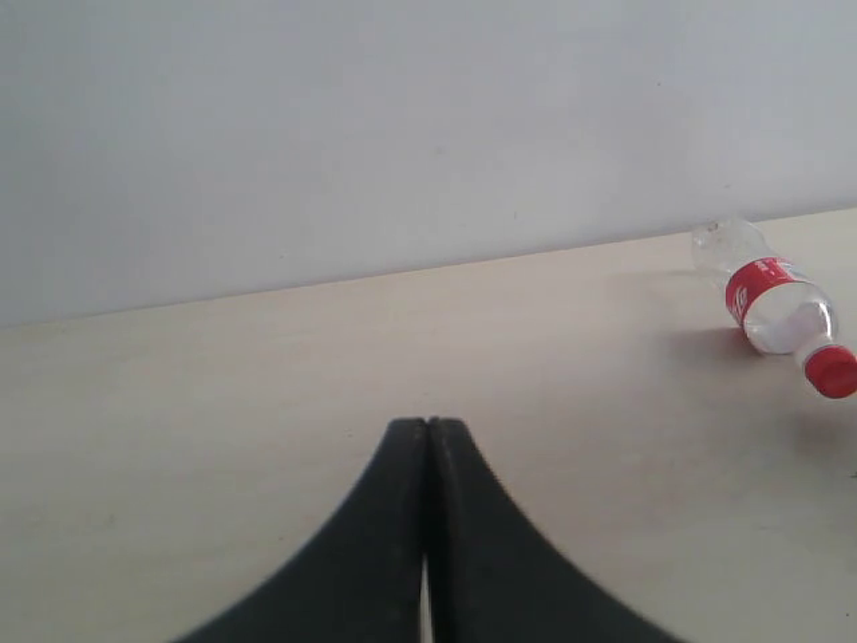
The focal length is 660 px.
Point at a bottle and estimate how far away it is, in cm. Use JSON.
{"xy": [786, 315], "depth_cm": 47.6}
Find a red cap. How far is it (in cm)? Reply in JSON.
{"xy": [832, 367], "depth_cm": 39.9}
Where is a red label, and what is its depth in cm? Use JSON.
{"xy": [759, 275], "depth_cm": 50.6}
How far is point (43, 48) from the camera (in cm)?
55.7
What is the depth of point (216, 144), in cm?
62.0
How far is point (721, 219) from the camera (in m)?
0.76
